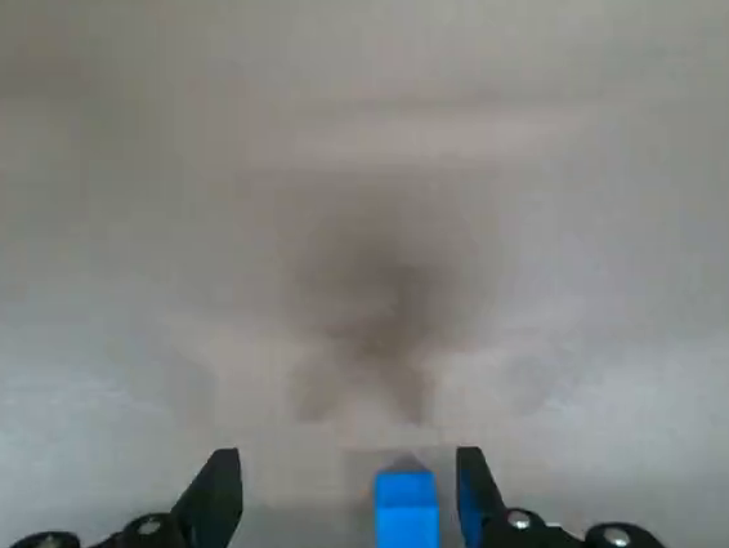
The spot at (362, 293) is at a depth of 16.4 cm.
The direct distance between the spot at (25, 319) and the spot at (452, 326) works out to 14.3 cm.
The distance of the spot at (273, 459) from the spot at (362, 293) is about 6.8 cm.
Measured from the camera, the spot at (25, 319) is 16.9 cm away.
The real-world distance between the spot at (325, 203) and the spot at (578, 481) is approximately 13.3 cm.
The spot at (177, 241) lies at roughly 16.2 cm from the camera.
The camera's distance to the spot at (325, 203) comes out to 15.8 cm.
